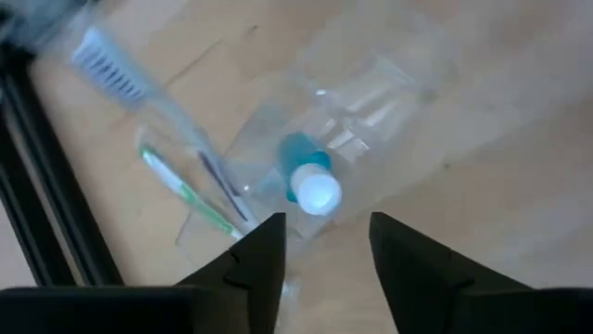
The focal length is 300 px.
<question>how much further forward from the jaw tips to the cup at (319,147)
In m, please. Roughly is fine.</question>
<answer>For the fingertips to be even with the cup at (319,147), the arm must advance 0.13 metres.</answer>
